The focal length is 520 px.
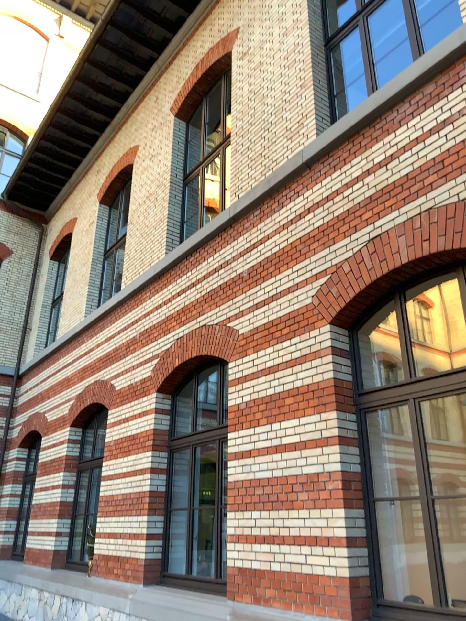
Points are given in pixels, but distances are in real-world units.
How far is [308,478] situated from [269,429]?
63 cm

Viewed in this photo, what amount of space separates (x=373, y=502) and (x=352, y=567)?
52 cm

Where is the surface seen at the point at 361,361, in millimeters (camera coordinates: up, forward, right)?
(-518, 4633, 1167)

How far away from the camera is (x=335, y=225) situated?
4.90 meters

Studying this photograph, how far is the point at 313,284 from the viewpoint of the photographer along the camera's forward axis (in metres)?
4.94

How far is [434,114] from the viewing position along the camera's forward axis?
14.1 ft

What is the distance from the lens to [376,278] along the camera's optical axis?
4383 millimetres

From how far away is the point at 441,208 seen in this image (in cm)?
400

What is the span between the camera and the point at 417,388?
4078 millimetres

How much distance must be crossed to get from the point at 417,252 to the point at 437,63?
165cm

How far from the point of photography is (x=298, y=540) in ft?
14.2

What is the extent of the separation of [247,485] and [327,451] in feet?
3.41

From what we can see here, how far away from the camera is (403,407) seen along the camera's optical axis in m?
4.18

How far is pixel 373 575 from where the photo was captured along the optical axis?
156 inches

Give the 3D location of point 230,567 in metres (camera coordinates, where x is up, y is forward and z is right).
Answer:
(-2.51, 4.89, -0.01)

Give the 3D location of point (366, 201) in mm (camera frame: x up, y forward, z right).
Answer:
(936, 4695, 1226)
